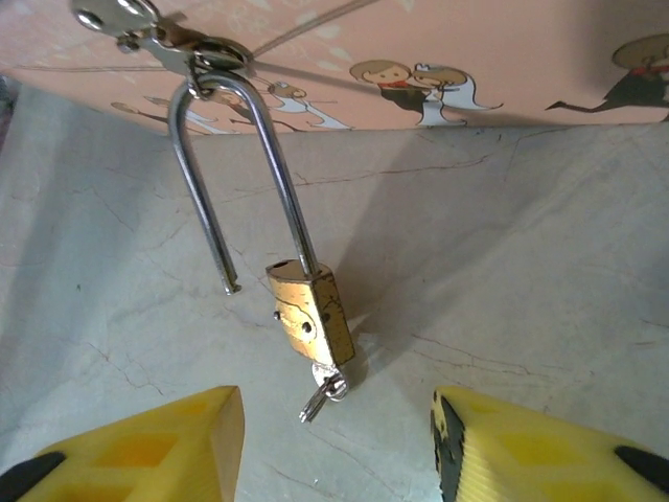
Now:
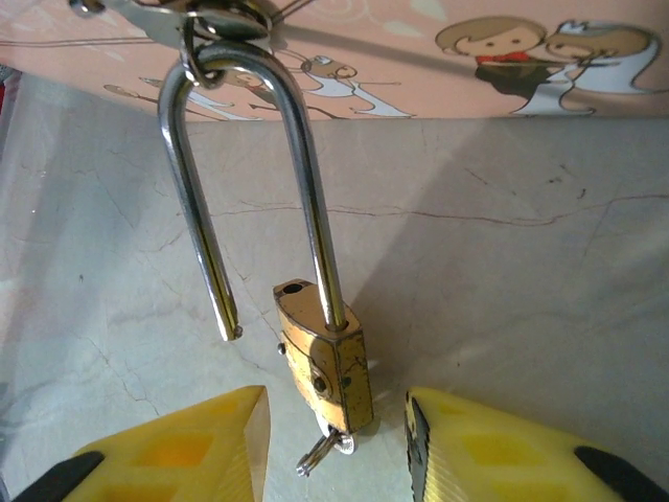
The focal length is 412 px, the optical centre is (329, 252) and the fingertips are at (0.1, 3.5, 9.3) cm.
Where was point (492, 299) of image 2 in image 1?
[444, 225]
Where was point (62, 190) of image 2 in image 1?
[57, 212]
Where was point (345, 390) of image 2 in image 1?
[326, 324]
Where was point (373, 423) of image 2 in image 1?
[356, 358]
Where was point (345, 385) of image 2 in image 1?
[325, 320]
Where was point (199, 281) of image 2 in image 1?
[199, 264]
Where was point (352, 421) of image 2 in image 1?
[337, 355]
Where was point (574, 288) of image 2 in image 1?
[500, 204]
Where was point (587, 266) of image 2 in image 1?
[507, 187]
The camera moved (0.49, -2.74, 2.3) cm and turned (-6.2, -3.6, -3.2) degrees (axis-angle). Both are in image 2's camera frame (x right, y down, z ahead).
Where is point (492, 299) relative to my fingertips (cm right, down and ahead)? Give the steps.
Same point in image 1: (444, 225)
Lens distortion: small
Corrected for the turn = (444, 225) rotated by (6.2, 3.6, 3.2) degrees = (477, 186)
Parallax in y = 186 − 299 = -113 px
Pixels from centre = 186 − 252 = -66 px
Depth = (focal length × move down − pixels from centre × move ahead) / parallax = (412 × (-2.74) − (-66) × 2.3) / (-113) = (-1128.88 − (-151.8)) / (-113) = -977.08 / (-113) = 8.6 cm
Right of the camera = (x − centre x) × depth / focal length = (492 − 329) × 8.6 / 412 = 3.4 cm
Down from the camera = (y − centre y) × depth / focal length = (299 − 252) × 8.6 / 412 = 1.0 cm
From the fingertips = (right, down, depth) − fingertips = (3.4, 1.0, 8.6) − (0.1, 3.5, 9.3) = (3.3, -2.5, -0.7) cm
Between the fingers? no
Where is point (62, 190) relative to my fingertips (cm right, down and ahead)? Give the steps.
Same point in image 1: (57, 212)
Lens distortion: small
Corrected for the turn = (57, 212) rotated by (6.2, 3.6, 3.2) degrees = (92, 155)
Parallax in y = 155 − 190 = -35 px
Pixels from centre = 155 − 252 = -97 px
Depth = (focal length × move down − pixels from centre × move ahead) / parallax = (412 × (-2.74) − (-97) × 2.3) / (-35) = (-1128.88 − (-223.1)) / (-35) = -905.78 / (-35) = 25.9 cm
Right of the camera ≈ -17.0 cm
Down from the camera ≈ -3.9 cm
From the fingertips = (right, down, depth) − fingertips = (-17.0, -3.9, 25.9) − (0.1, 3.5, 9.3) = (-17.1, -7.4, 16.6) cm
Between the fingers? no
